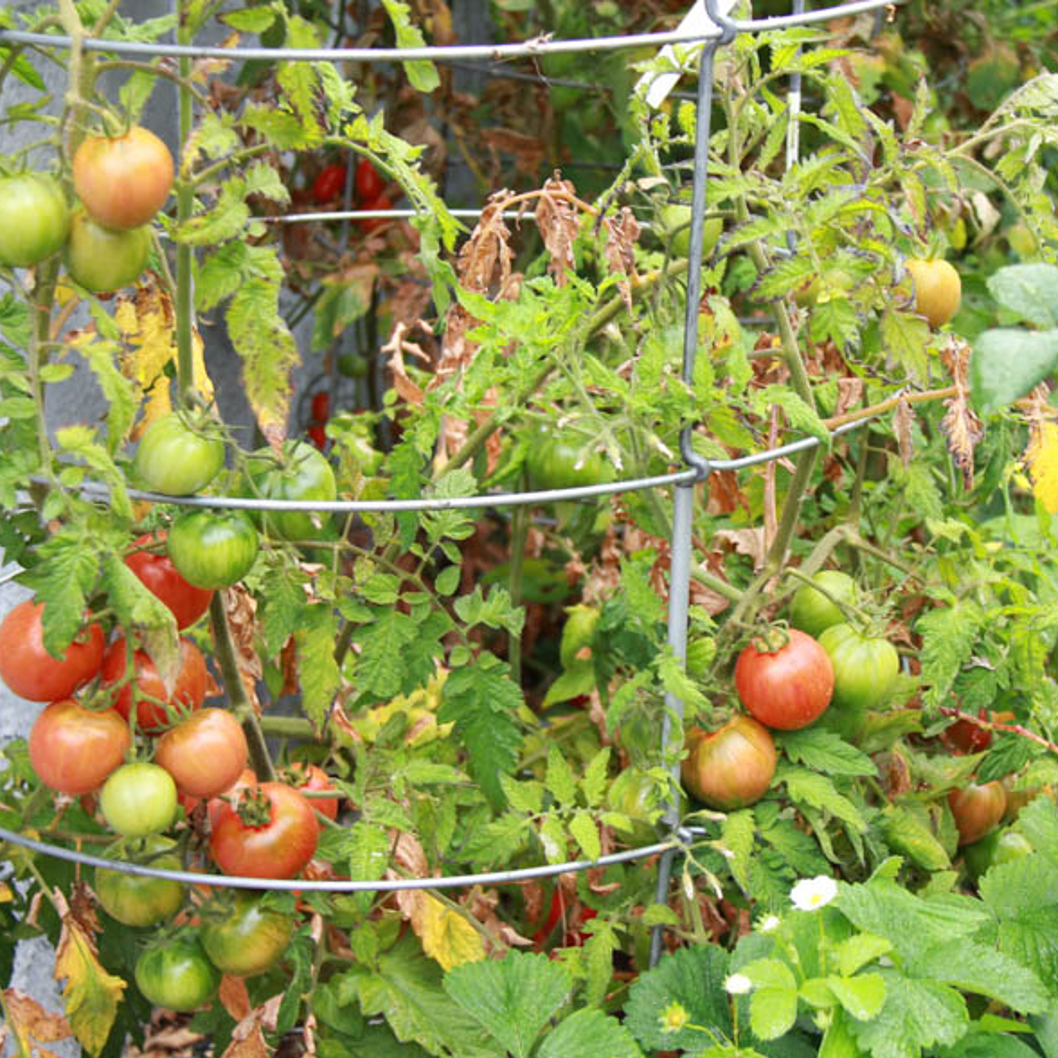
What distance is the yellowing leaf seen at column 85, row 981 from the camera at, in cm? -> 137.4 cm
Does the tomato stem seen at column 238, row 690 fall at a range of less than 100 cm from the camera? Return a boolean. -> false
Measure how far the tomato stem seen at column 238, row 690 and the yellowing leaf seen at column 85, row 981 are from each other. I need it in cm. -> 20.2 cm
